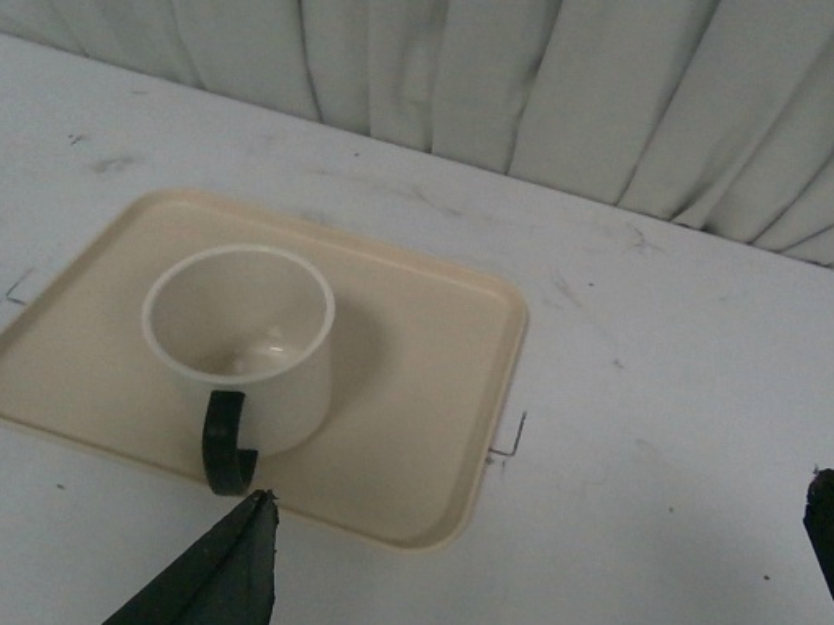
Input: If this photo were flipped upside down, would the mug appear above the handle?
Output: no
Input: If y coordinates were measured upward from the bottom edge of the photo, which of the mug or the handle would have the smaller y?
Output: the handle
